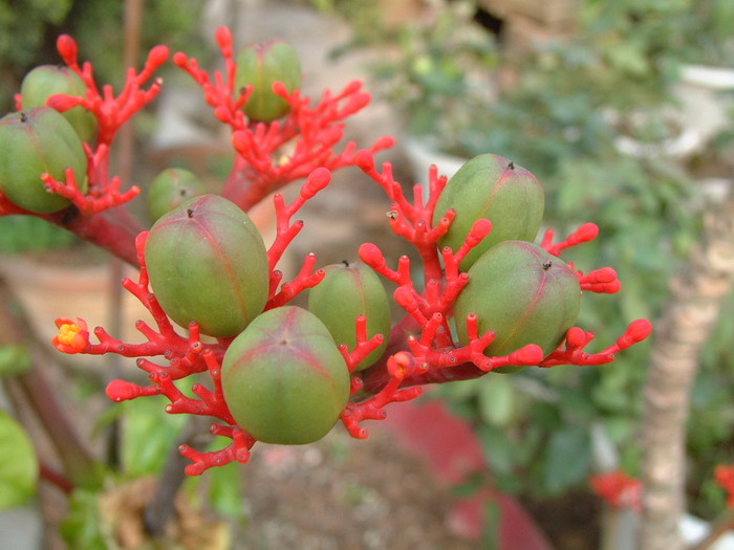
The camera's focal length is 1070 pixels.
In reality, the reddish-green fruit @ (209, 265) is 21 millimetres wide.
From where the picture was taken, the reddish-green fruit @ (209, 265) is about 184 millimetres away.
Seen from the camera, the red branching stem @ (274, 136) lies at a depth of 235 millimetres.
